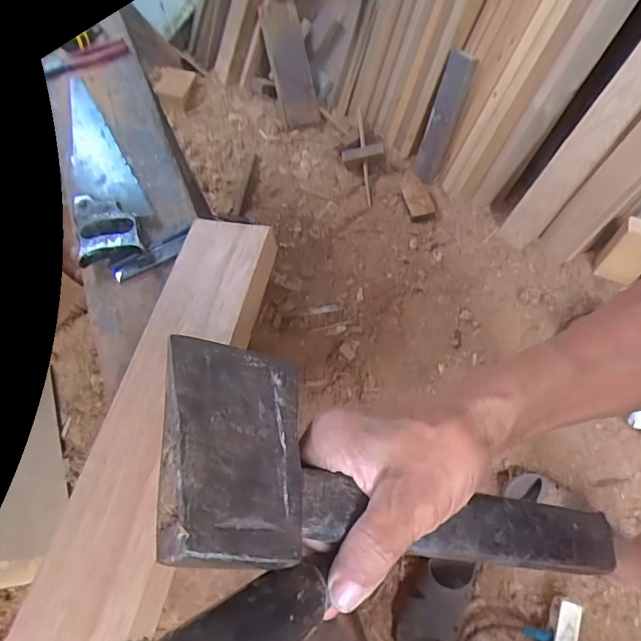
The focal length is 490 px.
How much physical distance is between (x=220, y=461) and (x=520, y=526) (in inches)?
8.17

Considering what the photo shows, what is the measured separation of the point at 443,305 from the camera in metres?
1.291

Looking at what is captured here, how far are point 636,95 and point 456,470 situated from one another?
1.220 meters

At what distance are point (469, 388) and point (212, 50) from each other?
153.5 cm

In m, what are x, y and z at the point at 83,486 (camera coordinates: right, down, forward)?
(-0.229, 0.161, 0.473)

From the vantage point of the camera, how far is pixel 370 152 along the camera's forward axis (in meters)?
1.468

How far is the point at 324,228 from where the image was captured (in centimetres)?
144.5

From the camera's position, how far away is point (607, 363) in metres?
0.283

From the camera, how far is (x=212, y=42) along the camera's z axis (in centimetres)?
146.5

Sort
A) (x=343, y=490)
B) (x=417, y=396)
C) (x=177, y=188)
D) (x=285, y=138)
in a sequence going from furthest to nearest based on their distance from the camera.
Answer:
(x=285, y=138)
(x=417, y=396)
(x=177, y=188)
(x=343, y=490)

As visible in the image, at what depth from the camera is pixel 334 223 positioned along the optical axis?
144.4cm

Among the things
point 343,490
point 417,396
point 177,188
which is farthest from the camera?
point 417,396

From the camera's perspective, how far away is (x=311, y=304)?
133.0 cm

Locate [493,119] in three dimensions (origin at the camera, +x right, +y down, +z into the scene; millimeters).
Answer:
(489, -567, 1380)

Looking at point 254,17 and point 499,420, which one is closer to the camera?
point 499,420

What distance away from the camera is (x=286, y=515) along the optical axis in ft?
0.743

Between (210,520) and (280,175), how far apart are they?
4.643 feet

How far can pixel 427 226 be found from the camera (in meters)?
1.417

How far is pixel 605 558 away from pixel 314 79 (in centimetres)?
149.7

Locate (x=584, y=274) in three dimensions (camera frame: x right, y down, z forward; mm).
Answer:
(728, -126, 1350)

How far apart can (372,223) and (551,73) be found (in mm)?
590

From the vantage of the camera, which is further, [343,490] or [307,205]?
[307,205]

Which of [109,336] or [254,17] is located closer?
[109,336]
